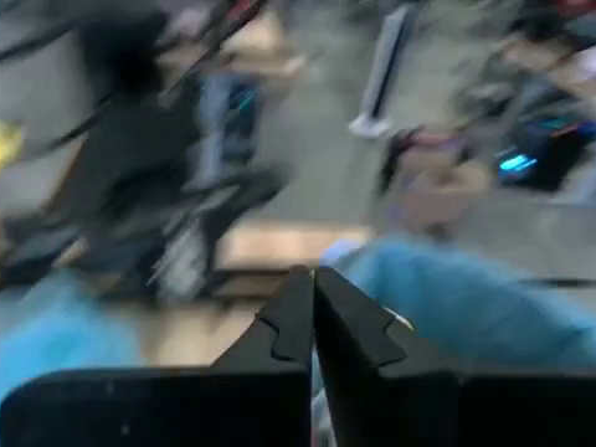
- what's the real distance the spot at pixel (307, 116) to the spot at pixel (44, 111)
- 1.932 metres
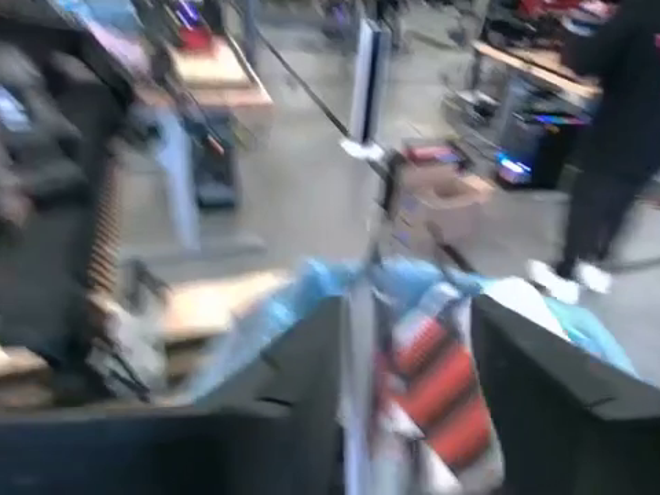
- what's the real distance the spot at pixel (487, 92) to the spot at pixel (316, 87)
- 1.644 metres
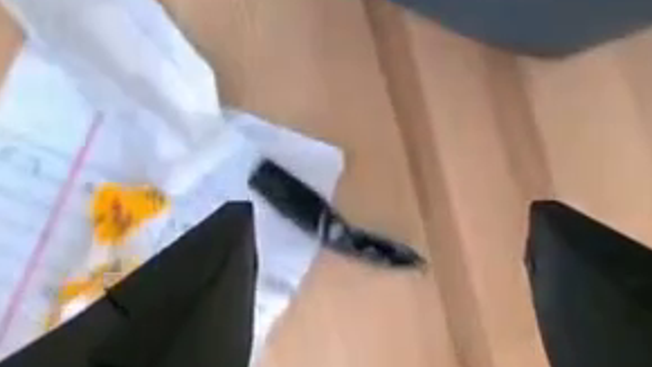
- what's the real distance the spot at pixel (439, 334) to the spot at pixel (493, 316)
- 0.022 metres
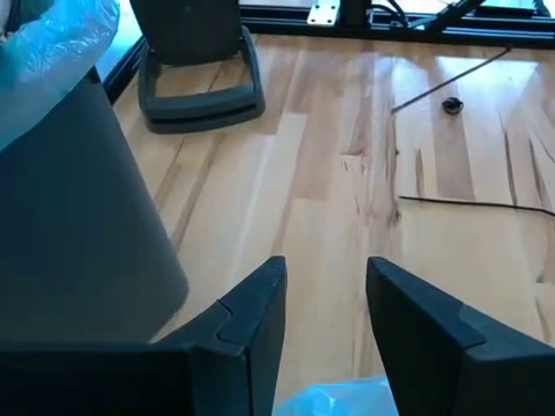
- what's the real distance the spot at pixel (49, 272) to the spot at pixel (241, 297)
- 0.185 metres
